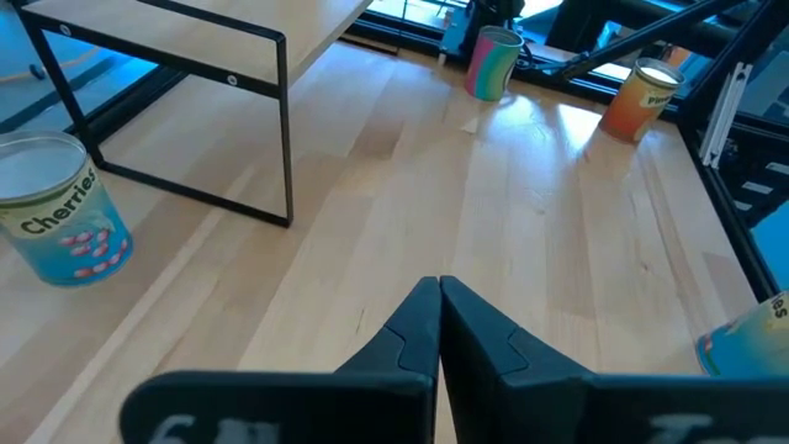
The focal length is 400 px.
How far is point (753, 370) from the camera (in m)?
0.317
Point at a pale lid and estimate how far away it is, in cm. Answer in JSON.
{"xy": [42, 154], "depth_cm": 26.8}
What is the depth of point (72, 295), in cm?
30.3
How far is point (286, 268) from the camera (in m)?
0.351
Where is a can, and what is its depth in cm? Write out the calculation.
Location: (647, 90)
Endpoints: (621, 87), (659, 113)
Span in the image = √((659 − 621)² + (113 − 87)²) = 46 px
Real span ≈ 6.4 cm
Depth = focal length × real span ÷ span in the image = 400 × 6.4 ÷ 46 = 55.7 cm
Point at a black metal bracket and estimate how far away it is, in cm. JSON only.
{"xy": [40, 24], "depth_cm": 28.8}
